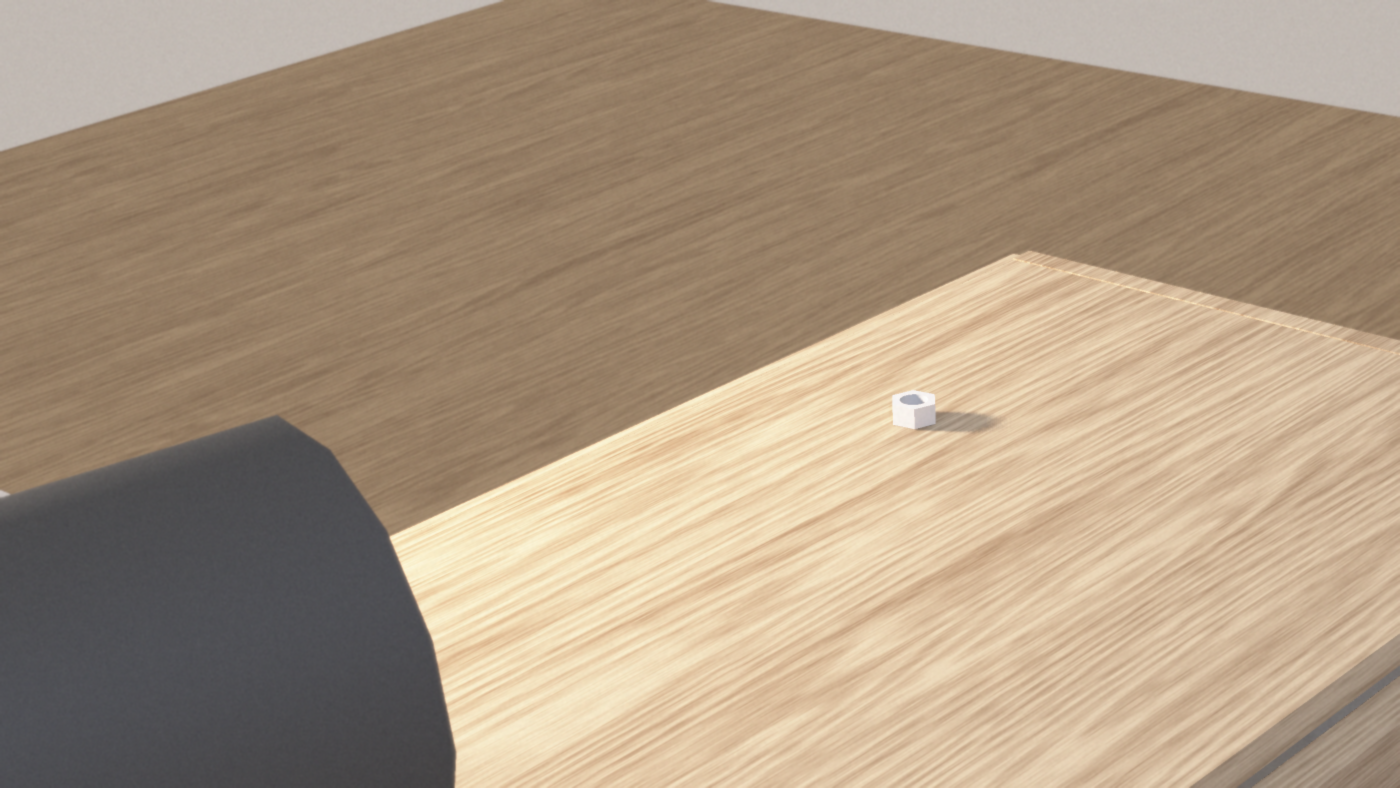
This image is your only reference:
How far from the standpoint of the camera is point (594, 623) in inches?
26.12

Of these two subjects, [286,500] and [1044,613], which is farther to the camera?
[1044,613]

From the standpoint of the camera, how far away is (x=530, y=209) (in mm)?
5132

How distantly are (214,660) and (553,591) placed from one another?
0.33 m

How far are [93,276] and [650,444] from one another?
4291mm

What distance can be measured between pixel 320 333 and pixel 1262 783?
4.04 meters

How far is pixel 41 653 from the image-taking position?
1.118 ft

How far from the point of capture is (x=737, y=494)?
0.73 m

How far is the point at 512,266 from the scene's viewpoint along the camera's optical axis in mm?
4823

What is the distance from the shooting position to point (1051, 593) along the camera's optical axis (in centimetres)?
66.6

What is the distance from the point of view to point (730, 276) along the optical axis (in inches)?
185.43

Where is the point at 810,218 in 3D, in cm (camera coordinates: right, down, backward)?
(21.6, -34.4, -499.0)

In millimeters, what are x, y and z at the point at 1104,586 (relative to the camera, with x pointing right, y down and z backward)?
(106, 50, -668)

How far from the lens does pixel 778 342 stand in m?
4.39

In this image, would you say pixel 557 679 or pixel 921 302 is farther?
pixel 921 302

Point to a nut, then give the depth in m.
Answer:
[913,409], 0.765 m

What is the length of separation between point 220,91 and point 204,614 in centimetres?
586.9

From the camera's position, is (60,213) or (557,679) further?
(60,213)
